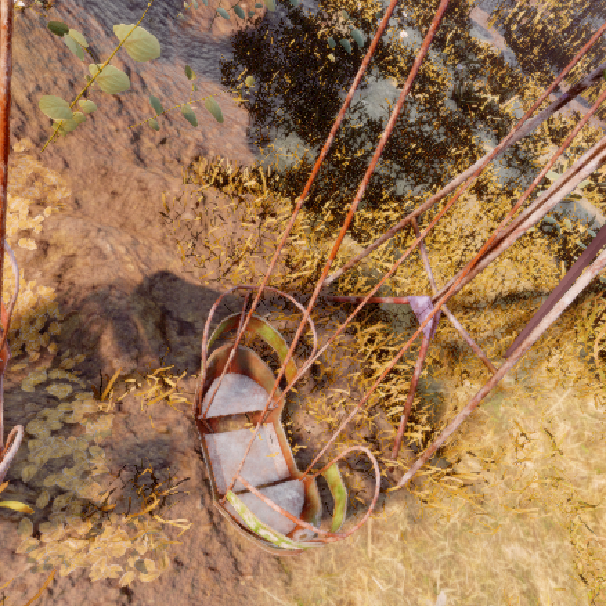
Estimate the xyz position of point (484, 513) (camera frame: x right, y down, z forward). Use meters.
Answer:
(2.26, 2.62, 5.17)

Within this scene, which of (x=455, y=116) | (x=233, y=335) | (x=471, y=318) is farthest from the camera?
(x=455, y=116)

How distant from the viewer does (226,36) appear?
10.8 metres

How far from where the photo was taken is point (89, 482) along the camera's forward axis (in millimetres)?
4143

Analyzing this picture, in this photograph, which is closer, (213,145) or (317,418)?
(317,418)

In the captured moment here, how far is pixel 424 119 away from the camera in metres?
12.3

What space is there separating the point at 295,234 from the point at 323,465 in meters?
3.45

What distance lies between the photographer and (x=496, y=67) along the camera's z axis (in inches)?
666

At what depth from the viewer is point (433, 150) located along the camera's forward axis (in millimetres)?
10669

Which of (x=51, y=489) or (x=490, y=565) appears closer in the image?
(x=51, y=489)

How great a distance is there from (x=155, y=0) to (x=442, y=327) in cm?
887

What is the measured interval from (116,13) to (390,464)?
9126 mm

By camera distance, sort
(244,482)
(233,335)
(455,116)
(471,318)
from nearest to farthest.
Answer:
1. (244,482)
2. (233,335)
3. (471,318)
4. (455,116)

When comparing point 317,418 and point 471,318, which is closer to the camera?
point 317,418

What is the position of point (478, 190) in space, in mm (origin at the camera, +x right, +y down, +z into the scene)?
(4465, -2839, 10905)

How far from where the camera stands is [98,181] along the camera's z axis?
6832mm

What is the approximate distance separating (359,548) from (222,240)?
14.5 ft

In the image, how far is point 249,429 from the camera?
4.94 meters

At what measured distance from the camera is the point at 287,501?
14.1 ft

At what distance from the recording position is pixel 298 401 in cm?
547

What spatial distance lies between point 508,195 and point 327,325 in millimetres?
7650

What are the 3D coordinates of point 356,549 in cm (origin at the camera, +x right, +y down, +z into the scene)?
(61, 277, 481)

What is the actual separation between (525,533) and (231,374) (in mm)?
4426
